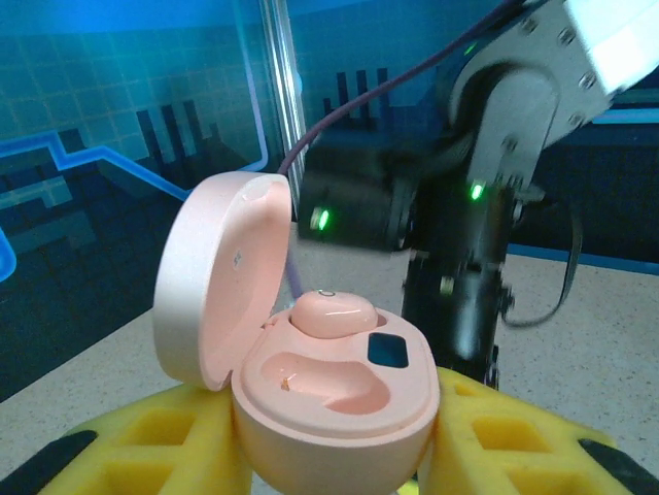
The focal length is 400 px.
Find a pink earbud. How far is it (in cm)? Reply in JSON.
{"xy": [323, 314], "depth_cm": 9.0}
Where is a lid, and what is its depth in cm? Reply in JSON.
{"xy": [232, 257], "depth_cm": 8.0}
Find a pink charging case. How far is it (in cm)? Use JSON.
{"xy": [333, 376], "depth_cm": 7.6}
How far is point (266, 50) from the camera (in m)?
0.776
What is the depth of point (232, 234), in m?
0.076
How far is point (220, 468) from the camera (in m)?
0.061
